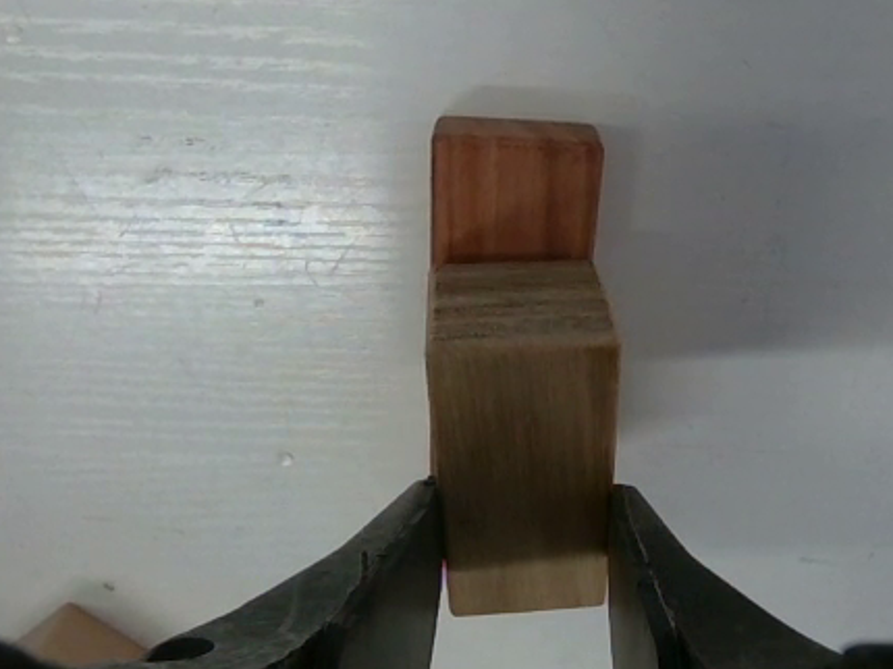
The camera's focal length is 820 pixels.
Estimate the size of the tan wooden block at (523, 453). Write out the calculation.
True span ~ 6.5 cm
Edge pixels: (523, 264), (523, 609)
Span in the image = 609 - 264 = 345 px
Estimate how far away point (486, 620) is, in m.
0.219
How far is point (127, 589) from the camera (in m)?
0.205
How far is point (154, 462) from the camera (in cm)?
18.5
